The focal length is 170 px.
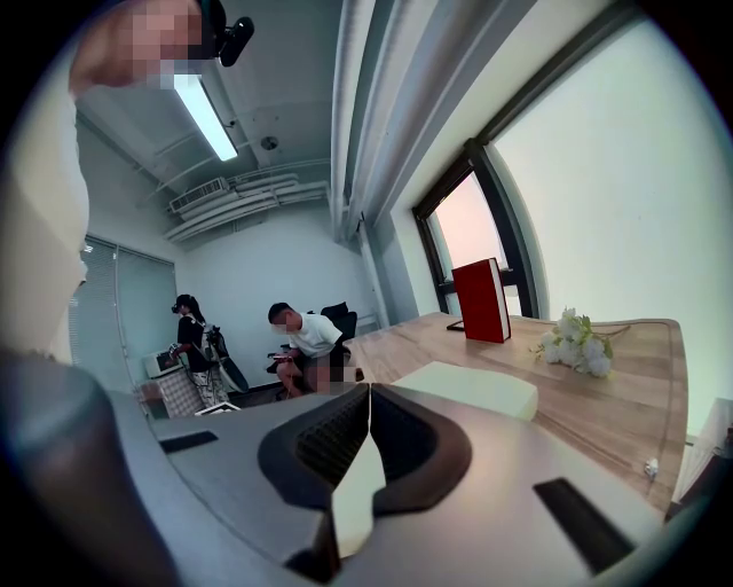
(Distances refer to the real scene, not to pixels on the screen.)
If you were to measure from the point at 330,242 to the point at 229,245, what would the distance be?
1.73 m

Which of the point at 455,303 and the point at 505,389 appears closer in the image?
the point at 505,389

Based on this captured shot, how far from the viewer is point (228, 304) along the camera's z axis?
2.30m

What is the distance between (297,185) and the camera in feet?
7.10

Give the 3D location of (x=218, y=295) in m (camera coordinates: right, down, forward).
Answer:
(-2.422, 0.001, 2.276)

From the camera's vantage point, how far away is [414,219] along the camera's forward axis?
5.644 feet

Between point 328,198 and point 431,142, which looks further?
point 328,198

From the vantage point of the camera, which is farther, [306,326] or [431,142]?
[306,326]

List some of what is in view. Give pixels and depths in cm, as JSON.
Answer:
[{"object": "folder", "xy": [477, 390], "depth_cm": 22.9}]

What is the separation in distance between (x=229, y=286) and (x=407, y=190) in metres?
2.83

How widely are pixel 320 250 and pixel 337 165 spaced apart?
5.248 feet

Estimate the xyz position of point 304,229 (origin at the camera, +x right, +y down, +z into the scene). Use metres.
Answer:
(-1.027, -1.044, 2.573)

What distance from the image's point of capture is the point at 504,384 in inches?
8.32

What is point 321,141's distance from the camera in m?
1.95

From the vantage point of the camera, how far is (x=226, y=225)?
7.784ft

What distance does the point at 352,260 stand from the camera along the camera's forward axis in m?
2.65

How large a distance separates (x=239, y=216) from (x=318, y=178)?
4.494 ft

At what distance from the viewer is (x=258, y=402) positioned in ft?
6.51
